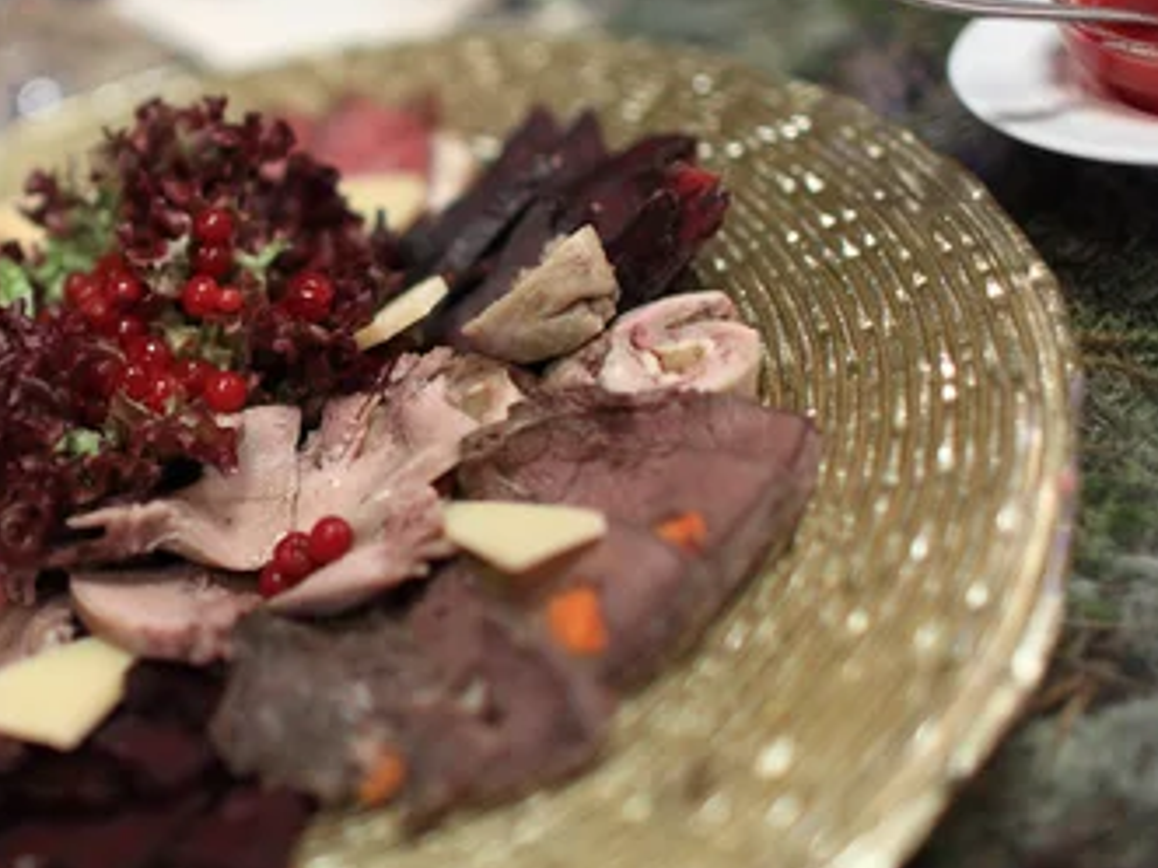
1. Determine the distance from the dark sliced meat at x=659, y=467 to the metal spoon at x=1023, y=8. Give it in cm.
~17.4 centimeters.
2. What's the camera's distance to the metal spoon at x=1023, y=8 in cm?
~74.7 centimeters.
